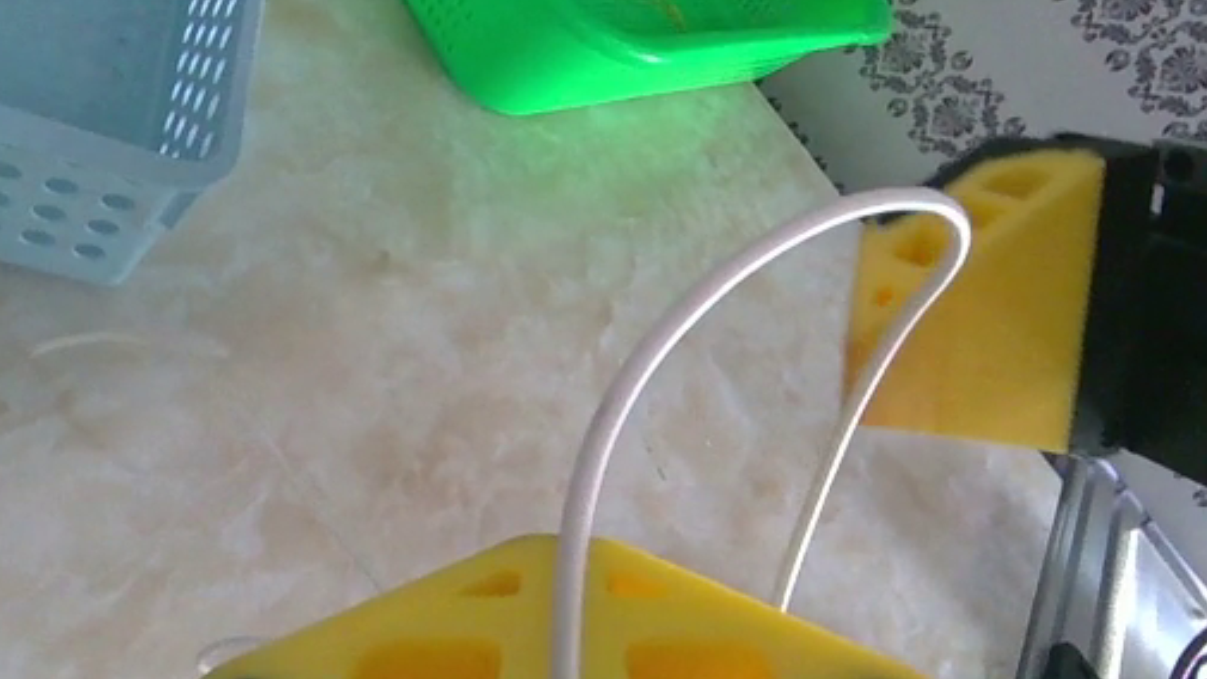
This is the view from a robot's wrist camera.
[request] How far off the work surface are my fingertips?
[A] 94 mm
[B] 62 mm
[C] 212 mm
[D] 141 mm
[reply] C
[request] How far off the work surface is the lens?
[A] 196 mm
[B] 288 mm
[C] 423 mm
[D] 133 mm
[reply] B
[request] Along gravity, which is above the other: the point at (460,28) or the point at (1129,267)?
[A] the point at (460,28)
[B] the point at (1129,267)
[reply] B
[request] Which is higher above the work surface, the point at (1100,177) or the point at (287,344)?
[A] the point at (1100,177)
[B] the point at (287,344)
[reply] A
